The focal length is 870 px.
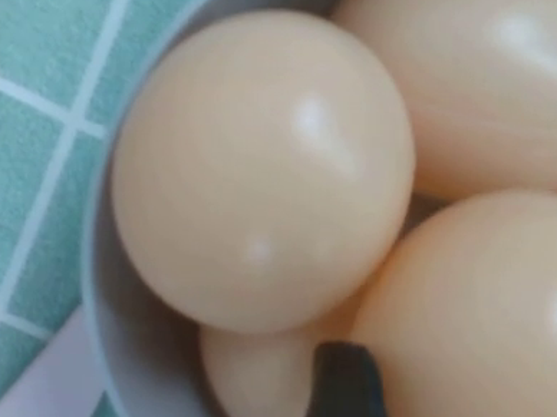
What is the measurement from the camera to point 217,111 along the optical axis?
0.113 meters

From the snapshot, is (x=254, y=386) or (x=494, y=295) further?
(x=254, y=386)

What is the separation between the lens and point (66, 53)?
0.577 ft

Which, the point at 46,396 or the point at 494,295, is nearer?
the point at 494,295

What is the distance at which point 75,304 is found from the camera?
0.625ft

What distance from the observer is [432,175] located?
5.57 inches

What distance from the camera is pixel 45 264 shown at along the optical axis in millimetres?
188

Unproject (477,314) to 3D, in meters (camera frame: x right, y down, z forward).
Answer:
(0.025, 0.013, 0.110)

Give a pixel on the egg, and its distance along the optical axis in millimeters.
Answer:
[267, 166], 111 millimeters

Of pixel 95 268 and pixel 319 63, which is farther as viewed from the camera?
pixel 95 268

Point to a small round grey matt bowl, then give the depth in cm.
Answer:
(137, 368), 15.0 cm

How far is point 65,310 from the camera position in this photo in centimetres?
19.1

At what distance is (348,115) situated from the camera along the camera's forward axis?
11.5 centimetres

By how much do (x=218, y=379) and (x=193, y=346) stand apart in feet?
0.055

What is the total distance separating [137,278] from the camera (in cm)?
15.3

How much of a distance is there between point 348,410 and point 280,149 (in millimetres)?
35

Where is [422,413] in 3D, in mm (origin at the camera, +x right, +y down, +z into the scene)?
(18, 26, 112)

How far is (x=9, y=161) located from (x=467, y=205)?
102 mm
